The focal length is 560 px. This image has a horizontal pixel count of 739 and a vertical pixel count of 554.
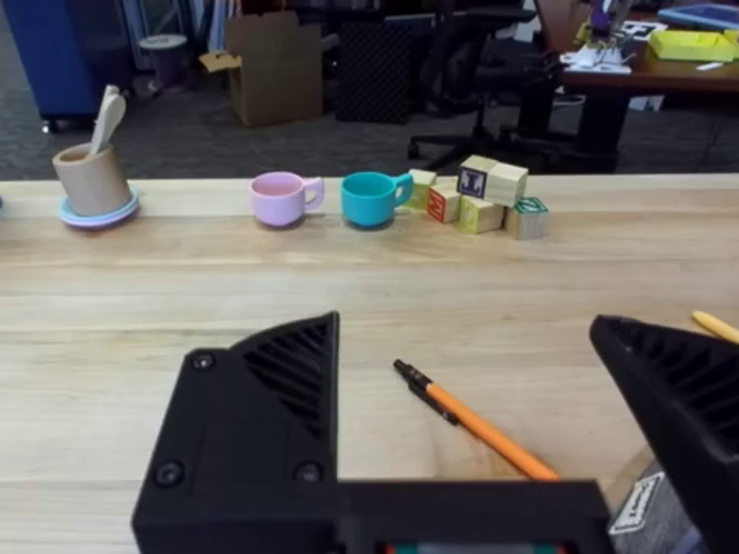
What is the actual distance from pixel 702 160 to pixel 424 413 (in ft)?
9.086

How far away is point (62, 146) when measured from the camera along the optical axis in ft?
9.583

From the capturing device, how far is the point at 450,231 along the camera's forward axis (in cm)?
56.5

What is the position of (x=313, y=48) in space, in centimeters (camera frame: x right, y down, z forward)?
(-30.7, -123.9, 304.0)

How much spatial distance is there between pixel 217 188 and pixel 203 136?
262.0 centimetres

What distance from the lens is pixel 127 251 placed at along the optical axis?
52.7 centimetres

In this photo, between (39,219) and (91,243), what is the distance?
89mm

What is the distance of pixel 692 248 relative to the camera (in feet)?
1.798

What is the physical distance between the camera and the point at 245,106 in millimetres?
3086

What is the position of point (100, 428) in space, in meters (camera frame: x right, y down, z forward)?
(-0.176, 0.099, 0.357)

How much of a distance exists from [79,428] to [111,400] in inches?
1.08

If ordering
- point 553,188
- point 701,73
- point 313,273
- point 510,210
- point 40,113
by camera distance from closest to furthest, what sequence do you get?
point 313,273, point 510,210, point 553,188, point 701,73, point 40,113

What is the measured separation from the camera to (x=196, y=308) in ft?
1.508

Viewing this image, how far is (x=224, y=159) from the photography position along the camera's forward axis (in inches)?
110.69

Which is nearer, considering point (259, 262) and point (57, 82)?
point (259, 262)

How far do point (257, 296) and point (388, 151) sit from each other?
250.4 cm

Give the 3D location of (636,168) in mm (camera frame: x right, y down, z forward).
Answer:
(1186, -483, 2568)

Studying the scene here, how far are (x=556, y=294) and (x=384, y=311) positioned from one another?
149mm

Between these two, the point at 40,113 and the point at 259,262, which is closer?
the point at 259,262

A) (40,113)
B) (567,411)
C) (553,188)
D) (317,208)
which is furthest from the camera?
(40,113)

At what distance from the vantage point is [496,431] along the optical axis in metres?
0.355

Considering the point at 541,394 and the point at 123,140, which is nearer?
the point at 541,394

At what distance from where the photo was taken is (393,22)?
2885 millimetres
